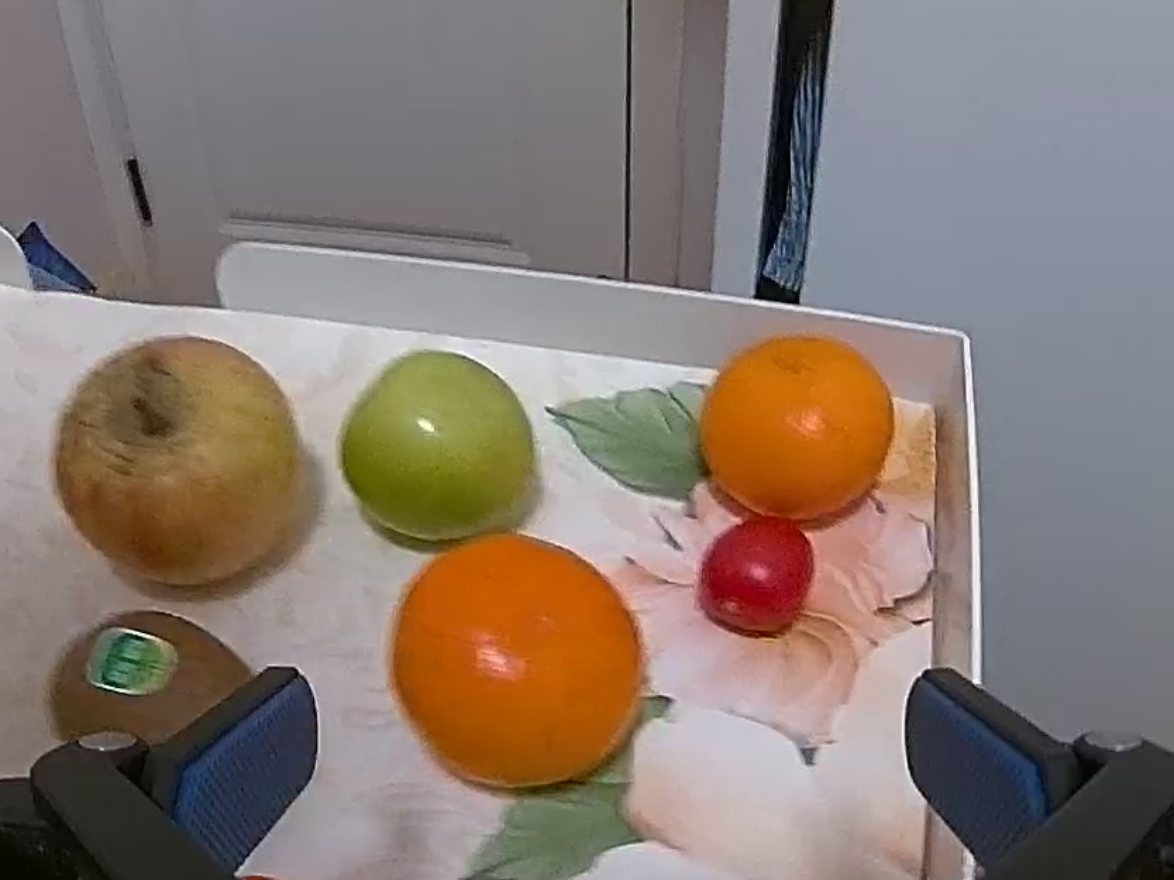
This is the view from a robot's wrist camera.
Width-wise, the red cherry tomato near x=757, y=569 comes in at 3.0 centimeters.
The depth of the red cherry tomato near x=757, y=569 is 27.4 centimeters.
